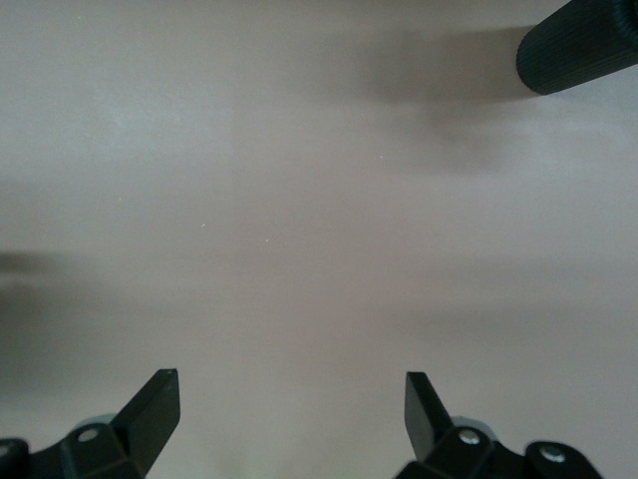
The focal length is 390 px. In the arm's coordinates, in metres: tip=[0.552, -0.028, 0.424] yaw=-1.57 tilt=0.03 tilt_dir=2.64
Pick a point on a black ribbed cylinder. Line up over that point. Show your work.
Black ribbed cylinder: at (588, 40)
Spot straight below the gripper: (315, 241)
Offset right in the picture ≈ 0.281 m
Offset up in the picture ≈ 0.227 m
Picture right, in the arm's axes = (cos(yaw), sin(yaw)) = (cos(-1.57), sin(-1.57)) = (0.001, -1.000)
Picture up, in the arm's axes = (-sin(yaw), cos(yaw)) = (1.000, 0.001)
Move = offset right × picture right + offset up × picture up = 0.281 × (0.001, -1.000) + 0.227 × (1.000, 0.001) = (0.227, -0.281) m
Goal = tip + move = (0.552, -0.028) + (0.227, -0.281) = (0.779, -0.309) m
Distance to move = √(0.227² + (-0.281)²) = 0.361 m
Lined up to begin with (within 0.02 m)? 0.361 ≥ 0.02, so no
